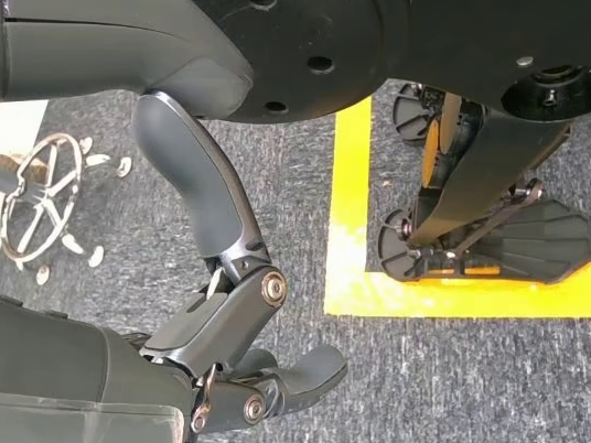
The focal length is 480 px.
> the spot at <589, 137> further than 100 centimetres from cam
Answer in JSON.
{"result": false}
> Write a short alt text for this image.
A dark robotic hand above a grey carpet, with a black mechanical foot near a yellow floor line.
> quick check: the spot at <310, 258> or the spot at <550, 185> closer to cam? Answer in JSON.
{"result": "spot at <550, 185>"}
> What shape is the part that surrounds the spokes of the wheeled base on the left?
It is a round ring, seen at an angle so that it looks oval.
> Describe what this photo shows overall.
The camera looks down past a dark robotic hand with jointed fingers toward a grey carpeted floor. On the right, part of a black robot leg and foot stands by yellow marking on the floor. At the left edge is a wheeled base with a ring around it, like that of a drafting chair or stool.
